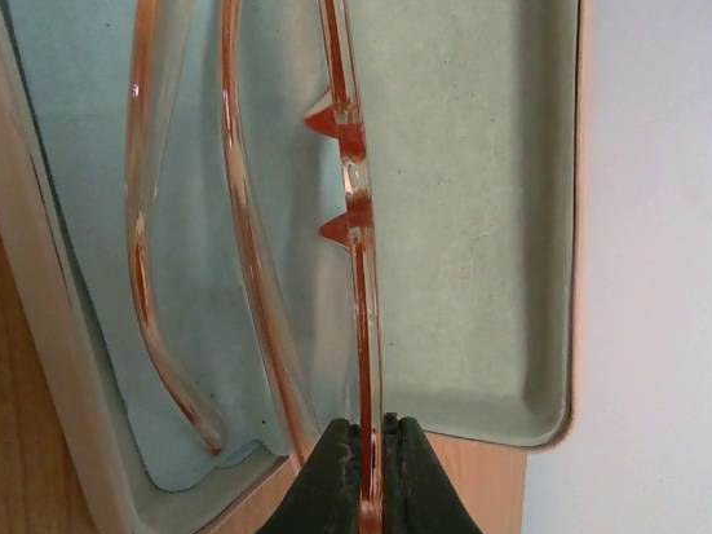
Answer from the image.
**I need the actual distance from the spot at pixel (184, 299) to the light blue cloth at (82, 216), not the on-screen one. Measure in mm.**
29

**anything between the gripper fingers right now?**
Yes, one end of a translucent reddish-brown frame piece is between the black fingers.

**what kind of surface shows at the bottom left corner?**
brown wood surface

**For this image, determine the depth of the open pink case at (495, 281). Measure in mm.**
131

**Is it more than 60 mm from the camera to the light blue cloth at (82, 216)?**
yes

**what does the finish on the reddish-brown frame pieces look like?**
glossy and translucent

